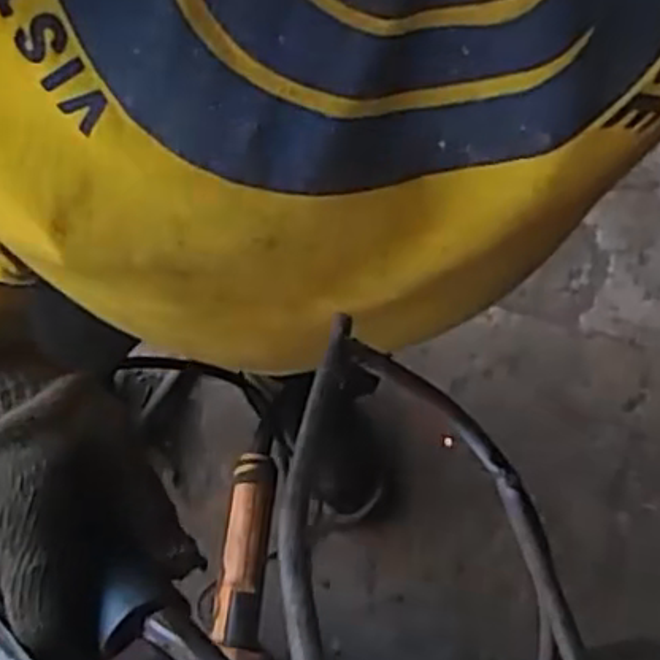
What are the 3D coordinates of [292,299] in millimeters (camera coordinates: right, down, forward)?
(-13, -9, 287)

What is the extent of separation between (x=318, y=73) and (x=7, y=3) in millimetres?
81

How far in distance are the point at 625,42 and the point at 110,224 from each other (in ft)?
0.45

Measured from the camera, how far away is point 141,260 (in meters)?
0.27

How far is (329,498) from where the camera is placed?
1143mm

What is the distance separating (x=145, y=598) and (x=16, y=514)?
0.183ft

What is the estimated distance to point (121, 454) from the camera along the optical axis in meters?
0.36

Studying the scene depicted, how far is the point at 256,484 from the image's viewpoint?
64.7 centimetres

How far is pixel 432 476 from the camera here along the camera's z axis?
4.116 feet

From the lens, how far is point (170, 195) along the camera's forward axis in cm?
25.5

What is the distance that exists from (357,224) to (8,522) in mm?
168

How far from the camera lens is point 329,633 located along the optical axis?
3.692 feet

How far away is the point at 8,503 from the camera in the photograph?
0.33m

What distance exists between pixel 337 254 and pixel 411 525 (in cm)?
97.8

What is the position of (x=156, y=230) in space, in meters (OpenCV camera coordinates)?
(-0.050, -0.028, 0.264)

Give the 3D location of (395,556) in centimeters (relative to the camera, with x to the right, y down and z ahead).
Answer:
(7.5, 27.9, 118.4)

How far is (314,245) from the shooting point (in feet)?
0.87
